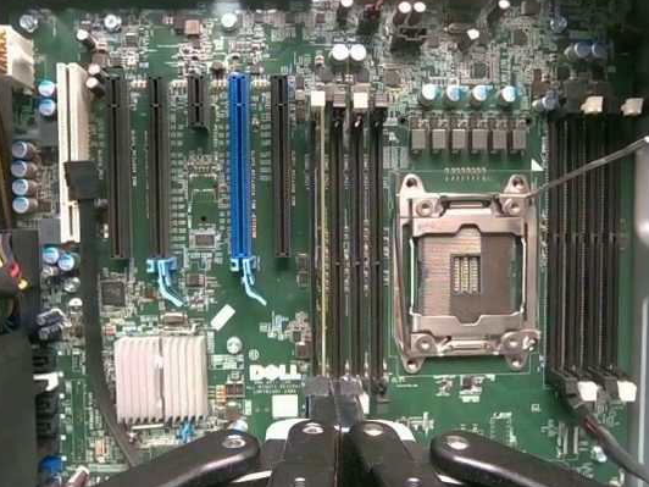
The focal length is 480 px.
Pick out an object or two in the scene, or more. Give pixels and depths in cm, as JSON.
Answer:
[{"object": "small silver heatsink", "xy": [161, 377], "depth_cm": 23.9}, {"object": "empty CPU socket", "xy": [464, 267], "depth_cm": 25.5}]

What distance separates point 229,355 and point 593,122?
0.741ft

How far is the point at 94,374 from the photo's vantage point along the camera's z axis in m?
0.238

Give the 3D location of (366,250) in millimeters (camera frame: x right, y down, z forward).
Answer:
(22, 4, 251)

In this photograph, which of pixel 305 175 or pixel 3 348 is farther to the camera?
pixel 305 175

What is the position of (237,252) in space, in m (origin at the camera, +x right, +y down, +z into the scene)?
(-0.044, 0.004, 0.239)

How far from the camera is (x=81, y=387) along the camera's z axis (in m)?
0.245

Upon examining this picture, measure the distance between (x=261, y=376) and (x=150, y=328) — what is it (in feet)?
0.207

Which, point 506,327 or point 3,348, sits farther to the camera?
point 506,327

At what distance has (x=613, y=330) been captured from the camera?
260mm

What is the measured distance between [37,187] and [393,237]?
7.27 inches

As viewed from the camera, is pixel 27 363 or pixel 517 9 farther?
pixel 517 9

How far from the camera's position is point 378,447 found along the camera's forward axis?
10.1 centimetres

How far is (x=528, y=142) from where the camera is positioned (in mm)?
258

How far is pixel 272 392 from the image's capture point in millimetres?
252

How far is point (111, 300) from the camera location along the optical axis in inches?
9.59

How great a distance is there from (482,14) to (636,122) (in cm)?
10.0

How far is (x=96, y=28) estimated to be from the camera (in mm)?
239
